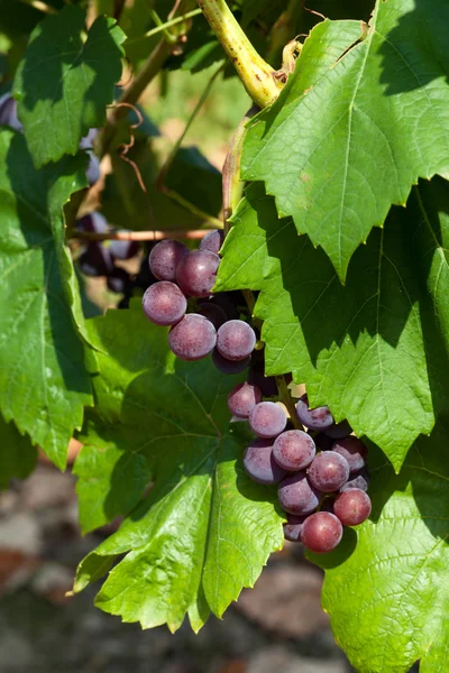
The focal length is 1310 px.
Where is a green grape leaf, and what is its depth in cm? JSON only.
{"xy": [186, 490], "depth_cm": 47.6}
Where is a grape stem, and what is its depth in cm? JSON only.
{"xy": [140, 234], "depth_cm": 51.0}
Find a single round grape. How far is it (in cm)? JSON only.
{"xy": [192, 338], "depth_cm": 41.7}
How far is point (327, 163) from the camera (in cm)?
39.2
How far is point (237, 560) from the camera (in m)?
0.439
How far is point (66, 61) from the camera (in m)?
0.479
